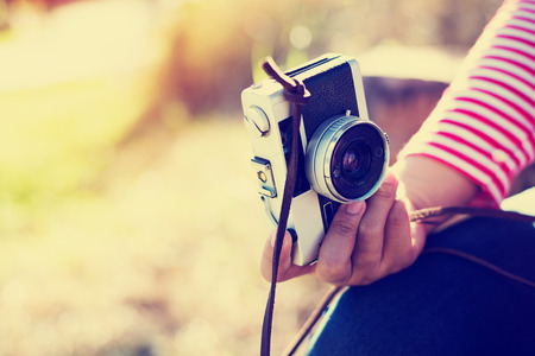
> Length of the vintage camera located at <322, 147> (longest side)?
110 mm
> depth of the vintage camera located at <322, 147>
437 mm
